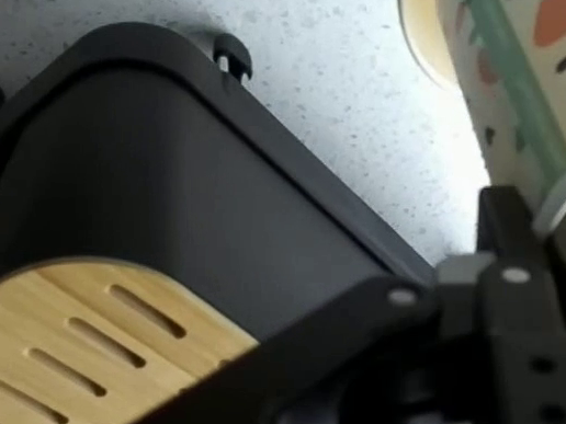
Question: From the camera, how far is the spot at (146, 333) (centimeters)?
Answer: 19.8 centimeters

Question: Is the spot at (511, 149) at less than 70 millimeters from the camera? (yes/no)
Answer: no

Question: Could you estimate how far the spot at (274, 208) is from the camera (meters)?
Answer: 0.274 meters

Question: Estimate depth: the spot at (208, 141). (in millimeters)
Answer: 265 millimeters

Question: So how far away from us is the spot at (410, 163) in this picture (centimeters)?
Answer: 40.7 centimeters

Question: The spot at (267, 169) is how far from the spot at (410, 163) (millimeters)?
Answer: 135 millimeters

